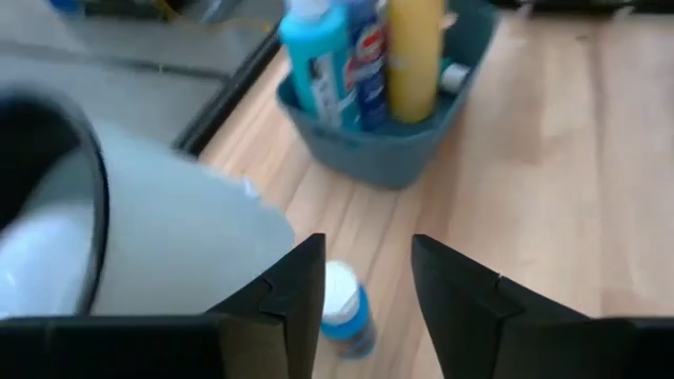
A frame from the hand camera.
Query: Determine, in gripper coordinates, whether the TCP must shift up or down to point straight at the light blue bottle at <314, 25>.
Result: Up
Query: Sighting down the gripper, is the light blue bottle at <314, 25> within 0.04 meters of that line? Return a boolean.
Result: False
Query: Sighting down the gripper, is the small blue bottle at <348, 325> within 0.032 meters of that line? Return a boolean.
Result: False
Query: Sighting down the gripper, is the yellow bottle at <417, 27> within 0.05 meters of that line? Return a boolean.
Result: False
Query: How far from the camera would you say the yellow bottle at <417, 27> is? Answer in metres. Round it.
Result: 0.28 meters
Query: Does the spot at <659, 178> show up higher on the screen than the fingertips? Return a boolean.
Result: True
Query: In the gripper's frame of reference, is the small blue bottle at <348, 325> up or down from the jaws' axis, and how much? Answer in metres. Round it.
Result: Down 0.07 meters
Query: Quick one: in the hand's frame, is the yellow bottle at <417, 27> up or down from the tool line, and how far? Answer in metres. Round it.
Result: Up 0.09 meters
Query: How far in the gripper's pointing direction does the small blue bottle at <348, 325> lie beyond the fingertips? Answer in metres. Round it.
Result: 0.05 meters
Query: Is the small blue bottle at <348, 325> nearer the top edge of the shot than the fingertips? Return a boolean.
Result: False
